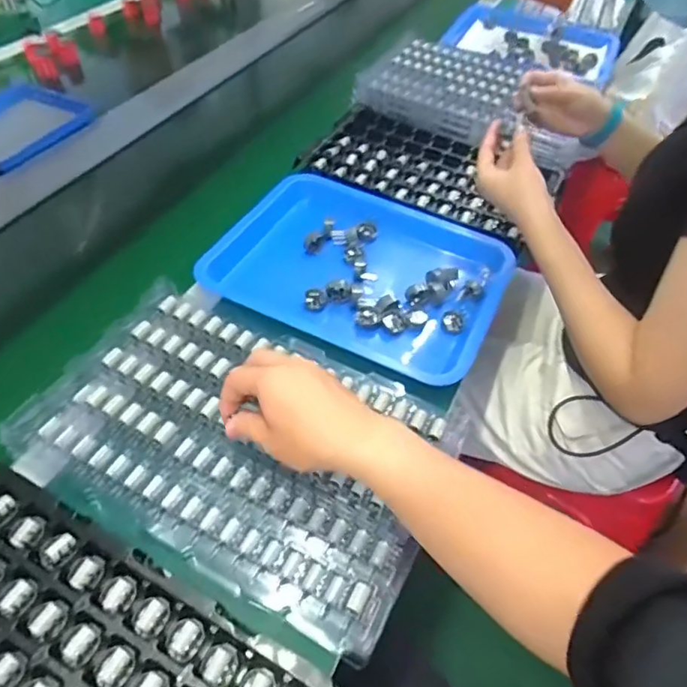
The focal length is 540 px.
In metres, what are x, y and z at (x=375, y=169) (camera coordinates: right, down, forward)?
(0.047, -0.258, 0.800)

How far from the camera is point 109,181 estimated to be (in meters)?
1.551

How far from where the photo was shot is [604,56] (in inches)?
44.13

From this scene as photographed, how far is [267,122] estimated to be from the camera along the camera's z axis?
191.3cm

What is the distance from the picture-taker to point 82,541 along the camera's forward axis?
1.394ft

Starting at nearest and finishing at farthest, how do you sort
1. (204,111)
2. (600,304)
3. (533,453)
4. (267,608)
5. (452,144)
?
(267,608) < (600,304) < (533,453) < (452,144) < (204,111)

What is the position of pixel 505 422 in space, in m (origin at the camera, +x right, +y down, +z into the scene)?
(0.230, 0.113, 0.763)

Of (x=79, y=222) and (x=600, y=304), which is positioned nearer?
(x=600, y=304)

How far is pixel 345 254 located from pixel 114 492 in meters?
0.395

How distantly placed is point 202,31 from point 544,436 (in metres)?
1.675

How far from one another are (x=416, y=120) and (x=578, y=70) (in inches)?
18.10

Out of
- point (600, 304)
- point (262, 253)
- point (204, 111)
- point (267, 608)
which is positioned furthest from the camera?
point (204, 111)

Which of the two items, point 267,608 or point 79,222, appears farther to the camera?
point 79,222

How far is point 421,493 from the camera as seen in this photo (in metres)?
0.394

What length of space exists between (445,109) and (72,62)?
742 mm

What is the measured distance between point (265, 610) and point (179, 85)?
5.618 ft

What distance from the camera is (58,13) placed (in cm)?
125.8

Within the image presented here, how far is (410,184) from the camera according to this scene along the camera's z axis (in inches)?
30.67

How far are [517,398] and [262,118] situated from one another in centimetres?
151.0

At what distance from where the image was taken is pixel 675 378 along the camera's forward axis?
50.5cm

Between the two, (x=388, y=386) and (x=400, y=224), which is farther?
(x=400, y=224)

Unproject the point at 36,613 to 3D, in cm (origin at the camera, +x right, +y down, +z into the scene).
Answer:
(-22.9, 20.1, 39.2)

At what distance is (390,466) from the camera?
0.399 metres
